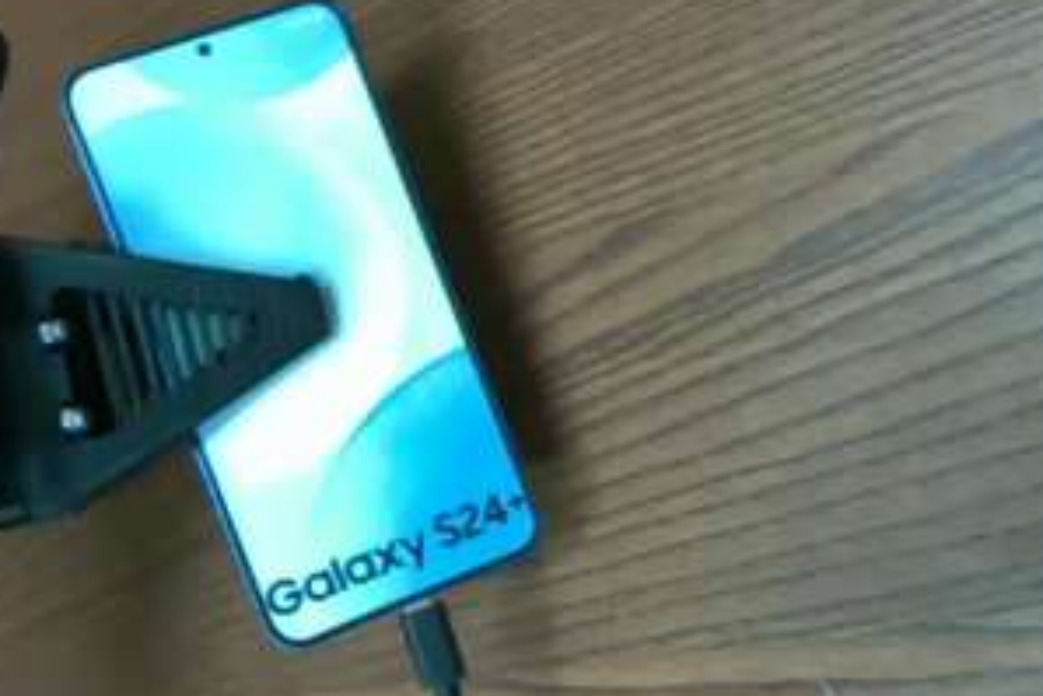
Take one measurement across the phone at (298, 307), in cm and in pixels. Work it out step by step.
True span ~ 15.6 cm
Endpoints: (192, 35), (412, 598)
Span in pixels = sqrt((412 - 192)**2 + (598 - 35)**2) = 604 px
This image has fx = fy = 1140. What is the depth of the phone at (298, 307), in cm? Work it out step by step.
Distance from the camera = focal length * true span / span in pixels = 1140 * 15.6 / 604 = 29.4 cm
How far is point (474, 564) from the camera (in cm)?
29.6
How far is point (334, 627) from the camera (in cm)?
28.8
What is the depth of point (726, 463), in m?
0.304
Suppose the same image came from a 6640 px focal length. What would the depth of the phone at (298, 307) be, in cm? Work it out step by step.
Distance from the camera = focal length * true span / span in pixels = 6640 * 15.6 / 604 = 171.5 cm
